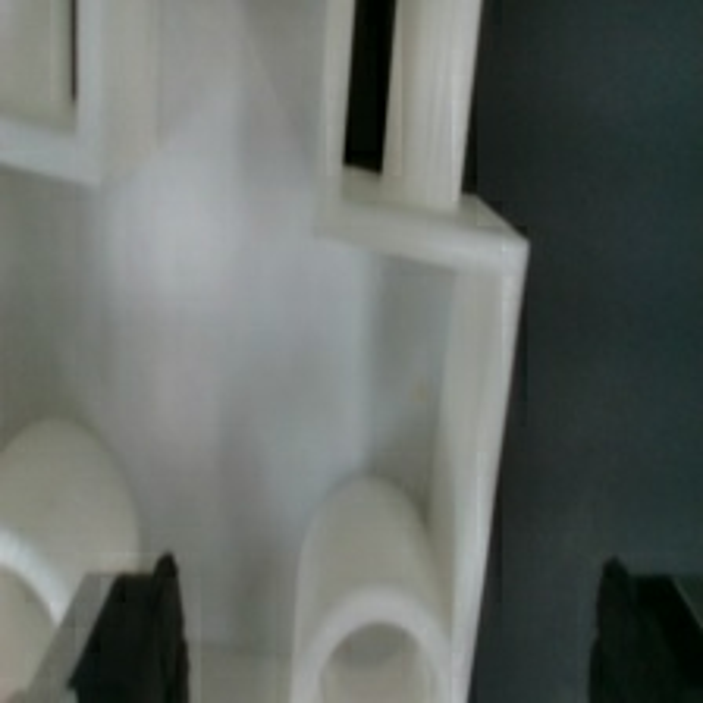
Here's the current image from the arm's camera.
Query: Tell me how far into the scene the point at (362, 299) sits, measured from the camera.
Result: Around 0.108 m.
Query: Estimate the camera's range to the point at (152, 484).
Result: Around 0.112 m.
Query: Camera distance of the point at (400, 334)?
Result: Around 0.110 m.
Query: i need the depth for the point at (284, 92)
Result: Around 0.100 m.
Query: The point at (120, 98) — depth?
Result: Around 0.081 m.
Query: Estimate the distance from the camera to the point at (547, 622).
Result: Around 0.128 m.
Query: Find the real distance, not the image one, between the point at (362, 299) and the point at (120, 98).
Result: Around 0.051 m.
